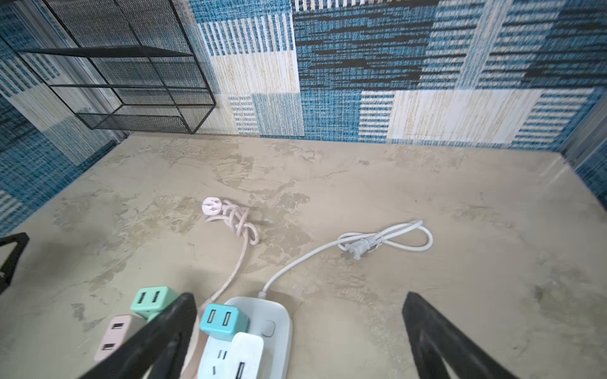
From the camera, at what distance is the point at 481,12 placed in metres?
0.346

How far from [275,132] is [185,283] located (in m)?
0.401

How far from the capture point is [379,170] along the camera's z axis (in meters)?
0.453

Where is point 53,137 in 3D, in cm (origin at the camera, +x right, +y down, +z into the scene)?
(-66.9, -12.7, 58.0)

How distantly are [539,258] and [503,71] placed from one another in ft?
1.008

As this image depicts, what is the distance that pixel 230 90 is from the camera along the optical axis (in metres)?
0.548

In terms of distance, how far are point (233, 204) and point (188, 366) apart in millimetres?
250

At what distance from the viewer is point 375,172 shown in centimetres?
45.1

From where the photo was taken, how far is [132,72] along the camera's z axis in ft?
1.866

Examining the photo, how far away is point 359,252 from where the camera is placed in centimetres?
31.2

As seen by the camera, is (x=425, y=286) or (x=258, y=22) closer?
(x=425, y=286)

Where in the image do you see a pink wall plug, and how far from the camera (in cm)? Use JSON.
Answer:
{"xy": [210, 206], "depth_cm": 40.1}

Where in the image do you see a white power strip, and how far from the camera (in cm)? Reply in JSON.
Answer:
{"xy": [283, 327], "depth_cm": 25.5}

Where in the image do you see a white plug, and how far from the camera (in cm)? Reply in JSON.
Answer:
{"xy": [247, 352], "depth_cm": 19.9}

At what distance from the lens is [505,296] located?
278mm

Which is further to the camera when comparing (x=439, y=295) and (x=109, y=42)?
(x=109, y=42)

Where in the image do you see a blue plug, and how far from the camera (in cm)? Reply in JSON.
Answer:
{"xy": [223, 321], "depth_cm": 22.7}

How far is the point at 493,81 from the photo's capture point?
15.86 inches

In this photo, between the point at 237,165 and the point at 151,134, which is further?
the point at 151,134

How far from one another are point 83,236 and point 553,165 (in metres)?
0.932

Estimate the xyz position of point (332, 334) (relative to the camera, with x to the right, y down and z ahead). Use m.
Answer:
(0.041, 0.176, 0.271)
